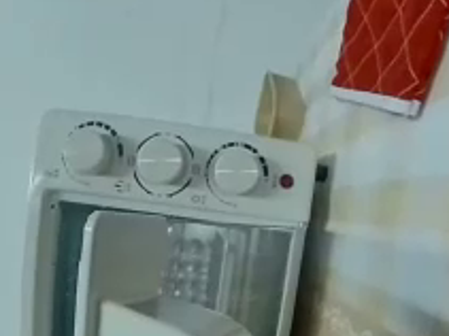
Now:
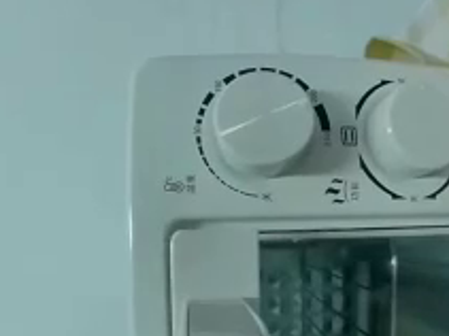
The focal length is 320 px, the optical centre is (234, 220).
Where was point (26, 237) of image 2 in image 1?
out of view
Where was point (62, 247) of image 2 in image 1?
[17, 196]
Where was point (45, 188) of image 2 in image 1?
[10, 147]
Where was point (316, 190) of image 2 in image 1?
[110, 184]
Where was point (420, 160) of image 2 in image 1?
[165, 177]
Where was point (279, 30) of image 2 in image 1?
[215, 46]
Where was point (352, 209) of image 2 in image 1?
[125, 195]
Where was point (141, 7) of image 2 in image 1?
[108, 8]
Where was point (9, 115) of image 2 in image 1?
out of view
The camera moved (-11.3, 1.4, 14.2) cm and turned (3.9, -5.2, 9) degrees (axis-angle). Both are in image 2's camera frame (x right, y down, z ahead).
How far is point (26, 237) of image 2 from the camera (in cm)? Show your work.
In image 1: out of view, so can't triangulate
Depth by eye ~ 49.9 cm
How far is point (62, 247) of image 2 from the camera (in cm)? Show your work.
In image 1: (17, 196)
Lens distortion: too large to triangulate
Depth by eye ~ 49.9 cm
